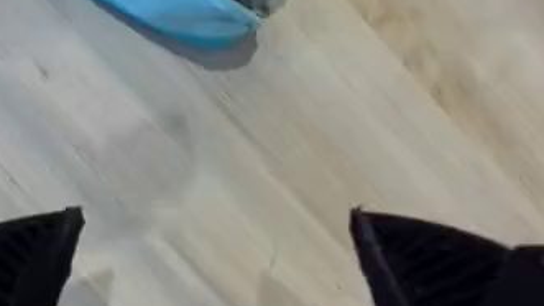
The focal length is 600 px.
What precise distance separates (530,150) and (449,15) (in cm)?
12.4

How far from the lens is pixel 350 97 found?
1.505ft

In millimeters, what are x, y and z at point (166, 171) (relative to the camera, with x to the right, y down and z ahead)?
(-72, 13, 406)

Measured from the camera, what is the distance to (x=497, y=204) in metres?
0.480

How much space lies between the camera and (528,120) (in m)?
0.503

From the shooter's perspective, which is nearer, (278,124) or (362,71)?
(278,124)

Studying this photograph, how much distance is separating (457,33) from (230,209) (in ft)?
0.771

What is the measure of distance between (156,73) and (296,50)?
0.106 meters

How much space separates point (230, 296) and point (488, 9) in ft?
1.027

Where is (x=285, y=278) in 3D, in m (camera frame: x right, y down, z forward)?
(0.008, 0.087, 0.418)

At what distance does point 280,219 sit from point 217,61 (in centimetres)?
12.1

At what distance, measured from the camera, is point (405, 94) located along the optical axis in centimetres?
47.3

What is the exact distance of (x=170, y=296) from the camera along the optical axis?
392 mm

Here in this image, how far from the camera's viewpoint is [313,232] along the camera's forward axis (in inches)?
16.95

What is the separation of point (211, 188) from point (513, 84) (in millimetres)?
263

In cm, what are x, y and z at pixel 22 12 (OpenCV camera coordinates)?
(-16.9, -9.6, 39.5)

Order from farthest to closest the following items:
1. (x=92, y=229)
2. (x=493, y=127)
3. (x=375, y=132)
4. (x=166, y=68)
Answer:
1. (x=493, y=127)
2. (x=375, y=132)
3. (x=166, y=68)
4. (x=92, y=229)

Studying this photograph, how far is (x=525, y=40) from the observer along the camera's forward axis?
20.33 inches

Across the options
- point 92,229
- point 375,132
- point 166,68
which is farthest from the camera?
point 375,132

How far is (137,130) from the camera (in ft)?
1.330

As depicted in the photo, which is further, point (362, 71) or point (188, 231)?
point (362, 71)

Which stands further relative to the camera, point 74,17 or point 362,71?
point 362,71

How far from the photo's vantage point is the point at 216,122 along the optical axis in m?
0.423
